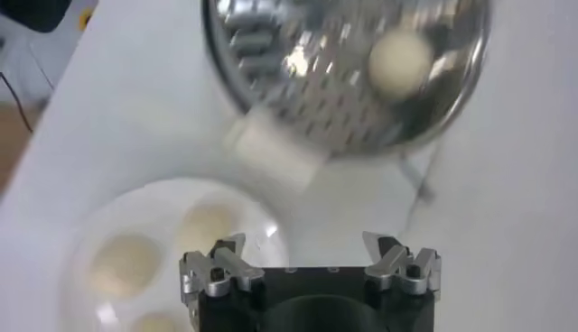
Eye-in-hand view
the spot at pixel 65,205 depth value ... 0.38 m
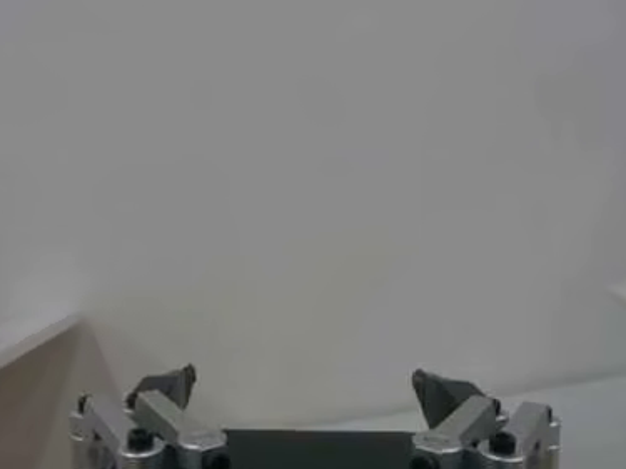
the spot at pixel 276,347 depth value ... 0.67 m
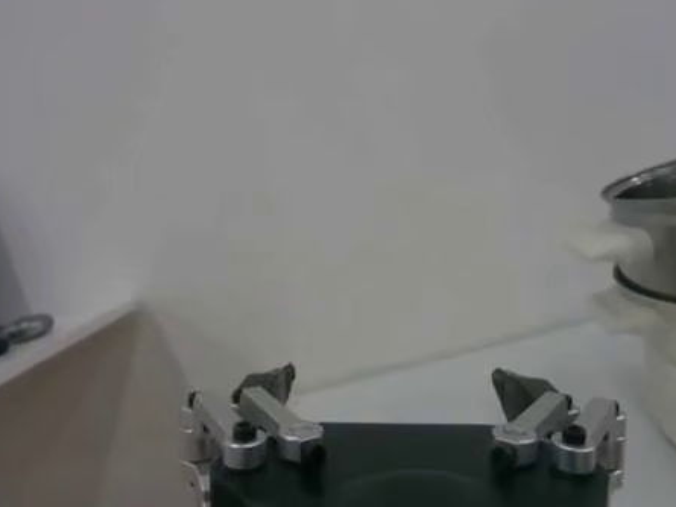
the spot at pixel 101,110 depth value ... 0.72 m
